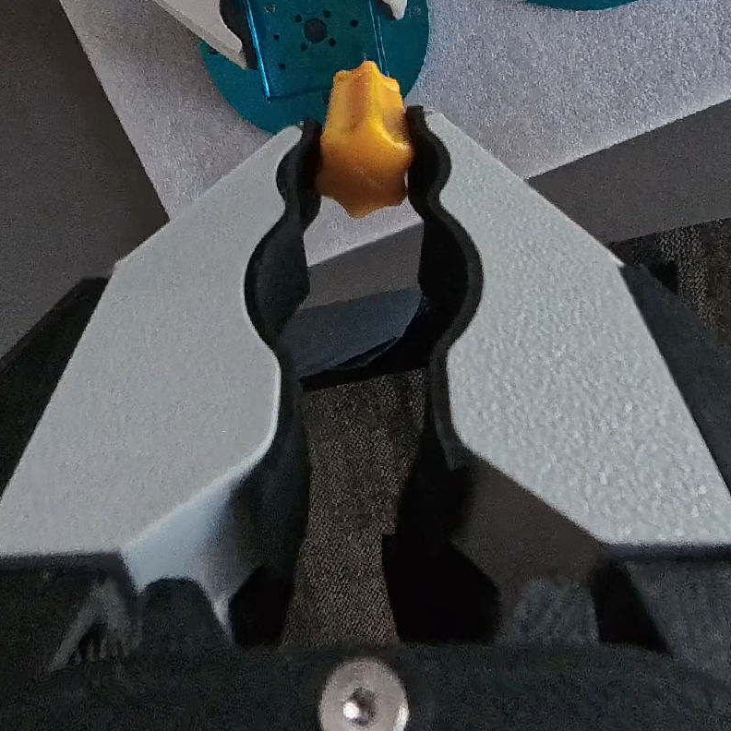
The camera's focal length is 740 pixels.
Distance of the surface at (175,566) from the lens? 2.8 inches
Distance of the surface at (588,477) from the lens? 2.9 inches
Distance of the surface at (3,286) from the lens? 11.2 inches
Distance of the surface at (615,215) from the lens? 11.2 inches
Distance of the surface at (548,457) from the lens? 3.0 inches
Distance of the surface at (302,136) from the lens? 4.7 inches
